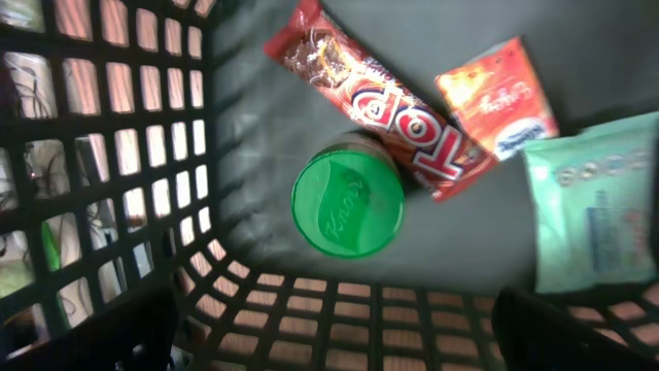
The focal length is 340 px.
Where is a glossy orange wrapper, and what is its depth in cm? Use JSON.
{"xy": [490, 89], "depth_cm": 21.5}
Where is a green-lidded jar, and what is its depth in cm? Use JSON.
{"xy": [346, 199], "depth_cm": 15.8}
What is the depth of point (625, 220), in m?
0.234
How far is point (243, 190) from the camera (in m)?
0.284
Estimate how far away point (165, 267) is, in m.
0.222
